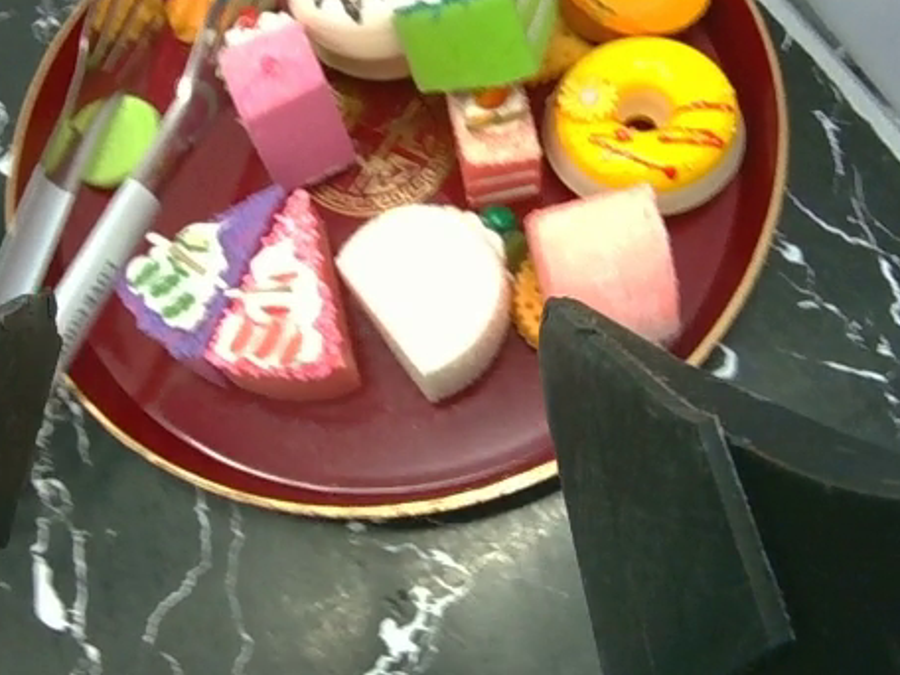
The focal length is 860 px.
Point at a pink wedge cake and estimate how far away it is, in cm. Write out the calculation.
Location: (597, 237)
Opposite edges: (541, 290), (671, 259)
Apparent size = sqrt((671 - 541)**2 + (290 - 259)**2) = 134 px
True size ~ 3.7 cm
Depth = focal length * true size / apparent size = 860 * 3.7 / 134 = 23.7 cm
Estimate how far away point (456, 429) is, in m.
0.297
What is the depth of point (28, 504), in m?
0.322
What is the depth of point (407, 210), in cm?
29.7
